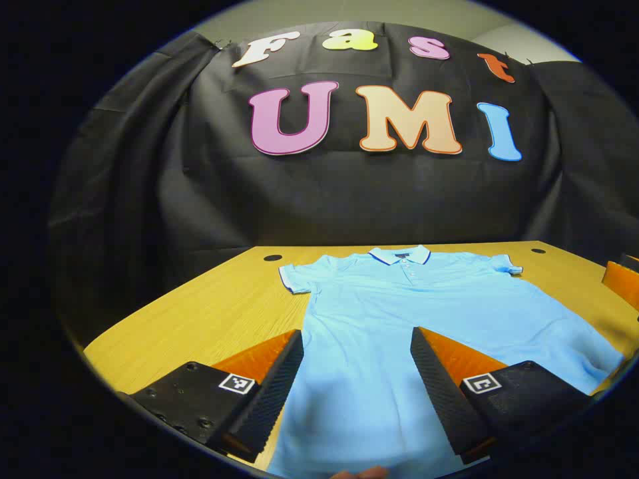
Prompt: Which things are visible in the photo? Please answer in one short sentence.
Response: A light blue polo shirt, a wooden table, a black curtain with colourful letters, and the jaws of a gripper are visible.

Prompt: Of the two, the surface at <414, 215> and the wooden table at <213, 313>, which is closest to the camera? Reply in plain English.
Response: The wooden table at <213, 313> is the nearer one.

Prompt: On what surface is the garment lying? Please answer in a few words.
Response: A yellowish wooden table.

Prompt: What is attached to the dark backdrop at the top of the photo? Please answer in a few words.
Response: Colourful cut-out letters.

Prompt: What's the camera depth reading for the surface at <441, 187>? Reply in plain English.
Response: Somewhere near 21.9 inches.

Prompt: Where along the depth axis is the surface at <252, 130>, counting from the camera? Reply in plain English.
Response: It's 24.2 inches away.

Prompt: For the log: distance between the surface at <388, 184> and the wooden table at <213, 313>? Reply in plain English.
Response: Somewhere around 22.7 inches.

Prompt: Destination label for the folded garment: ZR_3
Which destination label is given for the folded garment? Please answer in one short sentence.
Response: The destination label for the folded garment is ZR_3.

